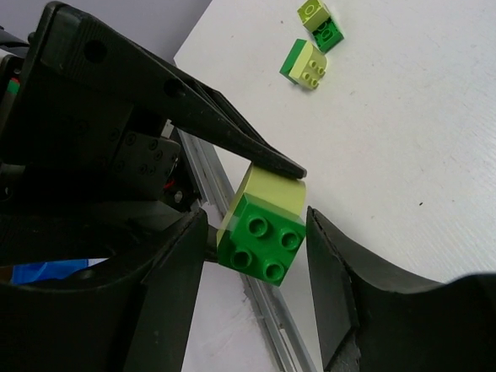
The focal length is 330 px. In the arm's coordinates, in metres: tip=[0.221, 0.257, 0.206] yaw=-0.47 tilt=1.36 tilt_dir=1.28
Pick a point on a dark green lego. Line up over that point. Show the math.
Dark green lego: pixel (263, 239)
Going straight down, the gripper lands at: (256, 216)
Error right in the picture ≈ 0.001 m
Error up in the picture ≈ -0.011 m
Picture right, in the arm's axes = (cos(yaw), sin(yaw)) = (cos(-0.47), sin(-0.47)) = (0.892, -0.453)
Picture up, in the arm's axes = (-sin(yaw), cos(yaw)) = (0.453, 0.892)
Move = error right * picture right + error up * picture up = 0.001 * (0.892, -0.453) + (-0.011) * (0.453, 0.892) = (-0.004, -0.010) m
Target = tip + move = (0.221, 0.257) + (-0.004, -0.010) = (0.217, 0.247) m
Distance to move = sqrt((-0.004)^2 + (-0.010)^2) = 0.011 m
Lined up to begin with (within 0.02 m)? 0.011 < 0.02, so yes
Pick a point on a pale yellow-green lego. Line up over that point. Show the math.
Pale yellow-green lego: pixel (314, 13)
Going straight down, the gripper lands at: (256, 216)
Error right in the picture ≈ -0.051 m (as if seen from straight overhead; perspective puts the point's pixel right of the landing spot)
Error up in the picture ≈ 0.303 m
Picture right, in the arm's axes = (cos(yaw), sin(yaw)) = (cos(-0.47), sin(-0.47)) = (0.892, -0.453)
Picture up, in the arm's axes = (-sin(yaw), cos(yaw)) = (0.453, 0.892)
Move = error right * picture right + error up * picture up = -0.051 * (0.892, -0.453) + 0.303 * (0.453, 0.892) = (0.092, 0.293) m
Target = tip + move = (0.221, 0.257) + (0.092, 0.293) = (0.313, 0.550) m
Distance to move = sqrt(0.092^2 + 0.293^2) = 0.307 m
Lined up to begin with (within 0.02 m)? 0.307 >= 0.02, so no
